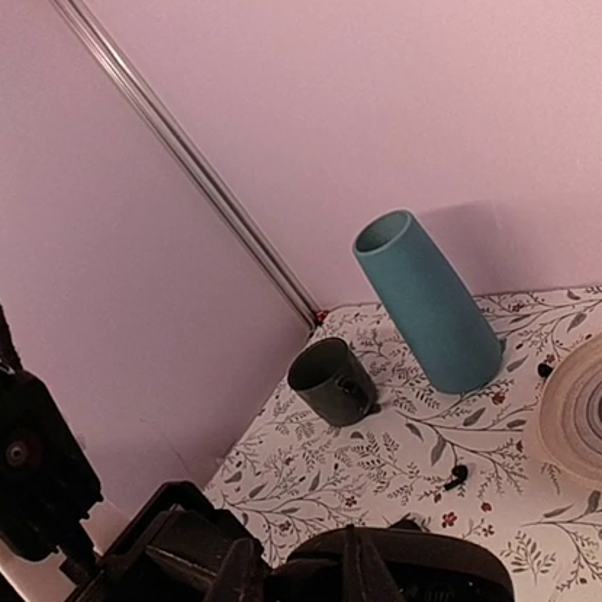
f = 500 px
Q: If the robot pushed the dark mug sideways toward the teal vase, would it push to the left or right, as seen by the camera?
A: right
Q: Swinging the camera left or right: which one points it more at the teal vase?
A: right
